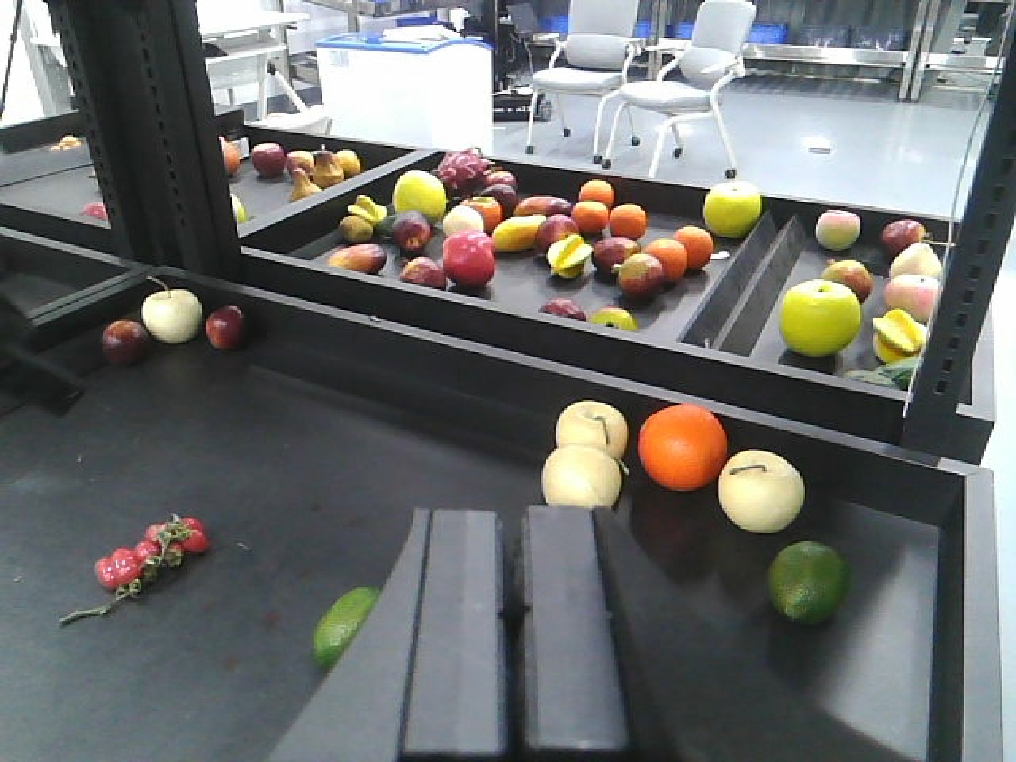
The lime at (810,575) sits toward which compass direction, west or east, if this photo was taken with the camera level and looking north?
east
Someone directly in front of the camera, looking back at it, wants to face the orange at (683,440). Should they turn right or left?
left
Would the horizontal pixel coordinate of the centre be larger than that of the orange at (683,440)?
no
